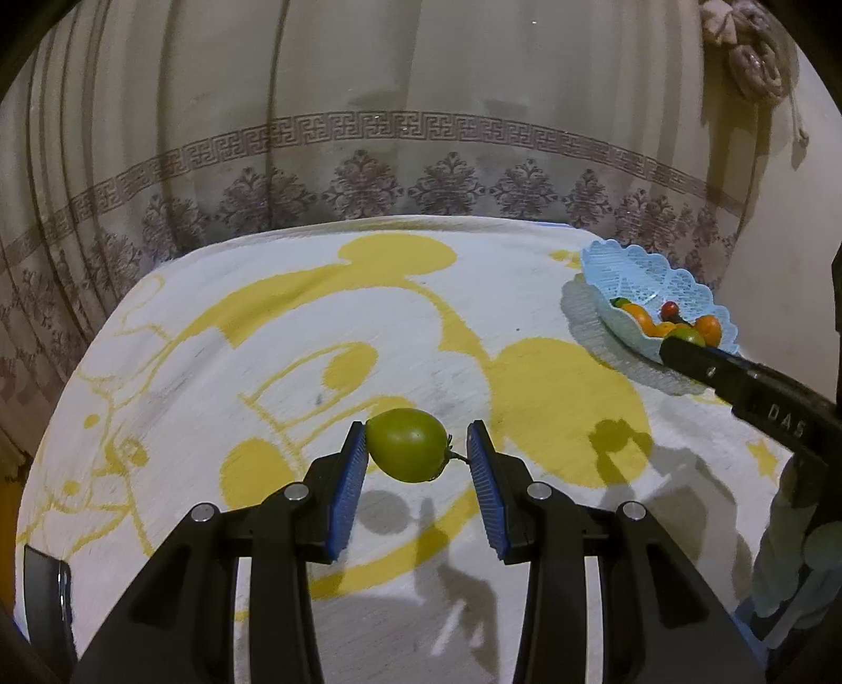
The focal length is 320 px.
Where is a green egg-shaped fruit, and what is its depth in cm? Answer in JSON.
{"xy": [408, 445], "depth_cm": 10.6}
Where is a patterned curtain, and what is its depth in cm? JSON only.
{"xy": [369, 132], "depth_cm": 43.4}
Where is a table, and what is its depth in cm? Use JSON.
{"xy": [263, 327], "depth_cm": 28.4}
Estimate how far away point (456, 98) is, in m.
0.41
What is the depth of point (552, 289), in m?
0.35
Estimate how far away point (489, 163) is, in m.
0.51
